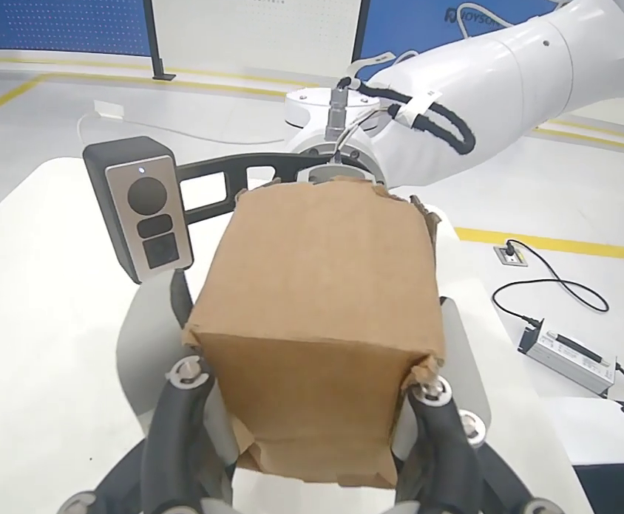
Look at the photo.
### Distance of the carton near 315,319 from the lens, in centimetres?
approx. 9.3 centimetres

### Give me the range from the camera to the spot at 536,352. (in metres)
approx. 1.100 metres

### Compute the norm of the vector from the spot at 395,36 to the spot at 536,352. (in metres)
approx. 2.341 metres

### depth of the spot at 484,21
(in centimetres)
approx. 247.2 centimetres

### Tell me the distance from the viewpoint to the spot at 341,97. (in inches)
approx. 8.5 inches

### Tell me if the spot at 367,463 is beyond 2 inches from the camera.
yes

